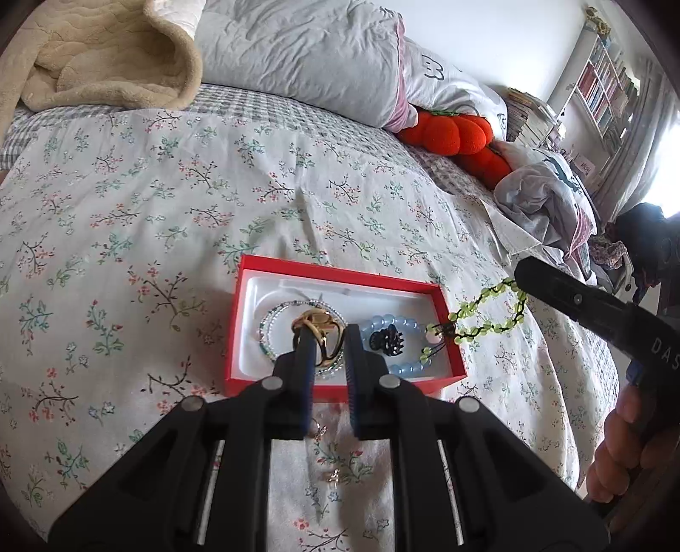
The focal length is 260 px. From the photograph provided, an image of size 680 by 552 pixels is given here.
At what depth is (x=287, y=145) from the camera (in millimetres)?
368

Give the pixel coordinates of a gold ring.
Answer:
[316,325]

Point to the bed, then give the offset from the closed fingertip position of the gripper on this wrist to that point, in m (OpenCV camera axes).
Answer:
(169, 190), offset (-0.199, -0.131, 0.145)

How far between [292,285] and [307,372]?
11.9 centimetres

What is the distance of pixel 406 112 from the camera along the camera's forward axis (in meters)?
0.637

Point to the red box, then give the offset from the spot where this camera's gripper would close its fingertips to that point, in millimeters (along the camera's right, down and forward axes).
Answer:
(340, 389), offset (7, 38, 13)

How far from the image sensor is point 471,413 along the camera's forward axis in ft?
0.195

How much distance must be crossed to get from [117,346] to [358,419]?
182 mm

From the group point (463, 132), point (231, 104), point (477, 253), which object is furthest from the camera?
point (463, 132)

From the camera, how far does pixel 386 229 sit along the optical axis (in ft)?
1.269

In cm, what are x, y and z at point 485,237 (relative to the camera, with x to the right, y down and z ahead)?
(34.1, -6.6, 49.4)

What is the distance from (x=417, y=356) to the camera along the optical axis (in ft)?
0.634

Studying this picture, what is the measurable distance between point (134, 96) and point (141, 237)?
27.8 cm

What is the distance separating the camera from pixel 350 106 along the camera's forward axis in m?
0.582

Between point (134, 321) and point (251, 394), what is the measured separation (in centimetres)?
15.6

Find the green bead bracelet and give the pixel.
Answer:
(484, 327)

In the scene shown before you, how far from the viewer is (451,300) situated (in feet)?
1.026

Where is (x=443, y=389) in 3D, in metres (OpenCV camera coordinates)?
(0.113, 0.120, 0.218)

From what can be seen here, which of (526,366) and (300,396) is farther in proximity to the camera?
(526,366)

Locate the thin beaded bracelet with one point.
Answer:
[271, 327]

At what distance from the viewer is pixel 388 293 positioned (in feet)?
0.723

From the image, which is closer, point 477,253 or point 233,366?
point 233,366
